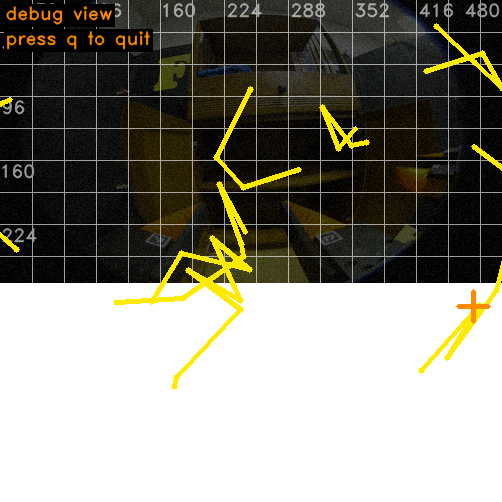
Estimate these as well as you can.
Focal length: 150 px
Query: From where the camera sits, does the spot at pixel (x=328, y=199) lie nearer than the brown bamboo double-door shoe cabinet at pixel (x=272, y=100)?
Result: No
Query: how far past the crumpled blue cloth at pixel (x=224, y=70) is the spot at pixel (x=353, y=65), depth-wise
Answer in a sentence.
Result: Relative to the crumpled blue cloth at pixel (x=224, y=70), the spot at pixel (x=353, y=65) is further back by 0.520 m.
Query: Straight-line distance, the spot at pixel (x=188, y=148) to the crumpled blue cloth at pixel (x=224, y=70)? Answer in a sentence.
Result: From the spot at pixel (x=188, y=148) to the crumpled blue cloth at pixel (x=224, y=70) it is 0.313 m.
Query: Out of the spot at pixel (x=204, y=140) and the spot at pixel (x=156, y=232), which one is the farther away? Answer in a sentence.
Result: Out of the spot at pixel (x=204, y=140) and the spot at pixel (x=156, y=232), the one further from the camera is the spot at pixel (x=204, y=140).
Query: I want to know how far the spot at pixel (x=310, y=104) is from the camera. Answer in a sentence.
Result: Along the camera's viewing axis, the spot at pixel (x=310, y=104) is 0.393 m out.
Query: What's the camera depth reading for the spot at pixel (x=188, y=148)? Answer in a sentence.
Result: From where the picture was taken, the spot at pixel (x=188, y=148) is about 0.364 m away.
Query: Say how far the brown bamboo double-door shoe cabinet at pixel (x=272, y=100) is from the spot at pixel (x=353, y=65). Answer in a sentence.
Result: Measured point to point, the brown bamboo double-door shoe cabinet at pixel (x=272, y=100) and the spot at pixel (x=353, y=65) are 1.262 m apart.
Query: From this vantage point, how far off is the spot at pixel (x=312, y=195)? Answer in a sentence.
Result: The distance from the camera to the spot at pixel (x=312, y=195) is 0.773 m.
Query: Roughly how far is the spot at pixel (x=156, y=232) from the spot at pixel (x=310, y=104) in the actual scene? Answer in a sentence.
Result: The distance from the spot at pixel (x=156, y=232) to the spot at pixel (x=310, y=104) is 0.444 m.
